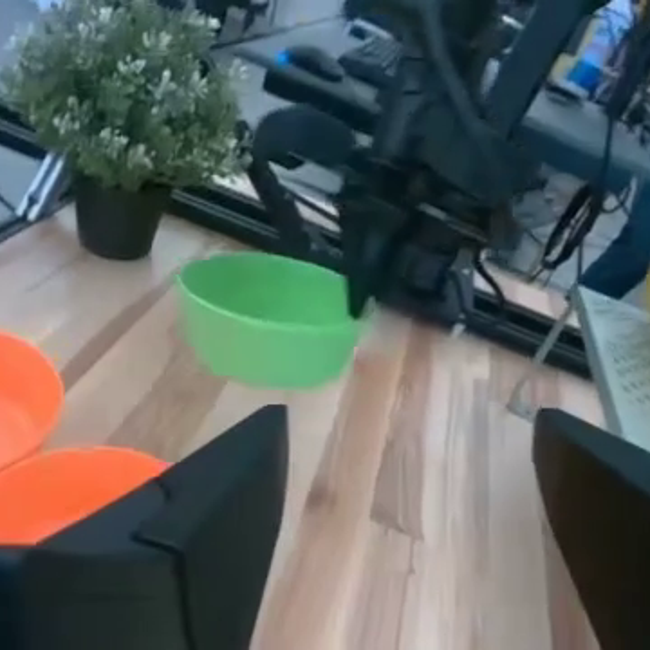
What's the approach distance from the fingertips to the green mini bowl at (251, 295)? (Unit: centimetres) Number only.

41.7

left shift needed to align gripper with the green mini bowl at (251, 295)? Write 1 for yes and 0 for no.

1

